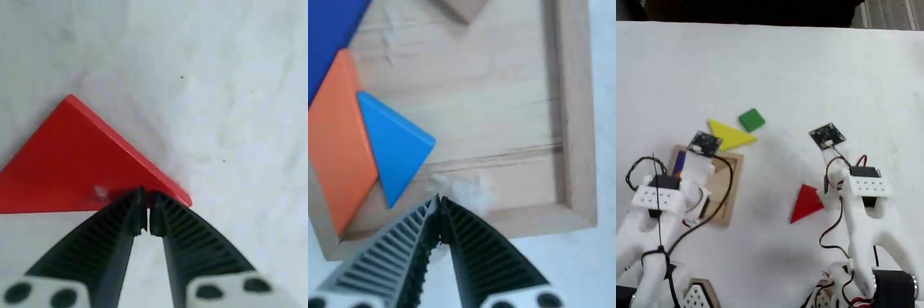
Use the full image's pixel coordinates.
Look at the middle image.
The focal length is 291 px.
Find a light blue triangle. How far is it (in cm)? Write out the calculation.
Pixel: (395, 144)
Edges: (372, 150), (429, 134)
Size in the image = √((429 - 372)² + (150 - 134)²) = 59 px
True size ≈ 2.2 cm
Depth = focal length · true size / size in the image = 291 · 2.2 / 59 = 10.9 cm
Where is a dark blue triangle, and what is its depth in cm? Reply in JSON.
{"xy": [311, 38], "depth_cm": 9.9}
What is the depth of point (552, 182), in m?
0.121
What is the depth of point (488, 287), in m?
0.083
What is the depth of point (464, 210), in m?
0.113
